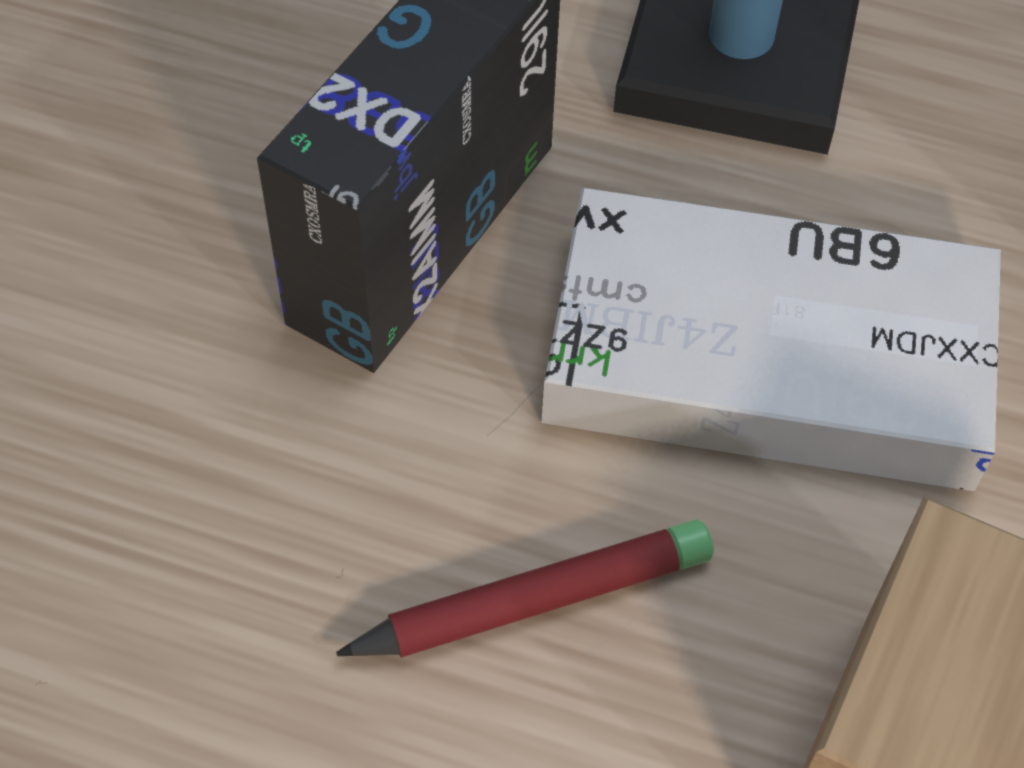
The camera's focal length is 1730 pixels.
Let me know the depth of point (689, 586).
[A] 16.2 inches [B] 25.0 inches
-> A
Determine whether the pen located at (536, 591) is positioned at a distance of less than 28 inches from the camera.
[A] Yes [B] No
-> A
How far is the box located at (406, 164) to the pen located at (536, 591)?
[A] 1.4 inches [B] 4.0 inches [C] 6.7 inches [D] 2.4 inches
-> B
I'd like the distance from the camera to the box located at (406, 164).
[A] 15.5 inches [B] 7.6 inches
-> A
Please tell me the depth of point (839, 467) as seen from the camera.
[A] 16.8 inches [B] 9.1 inches
-> A
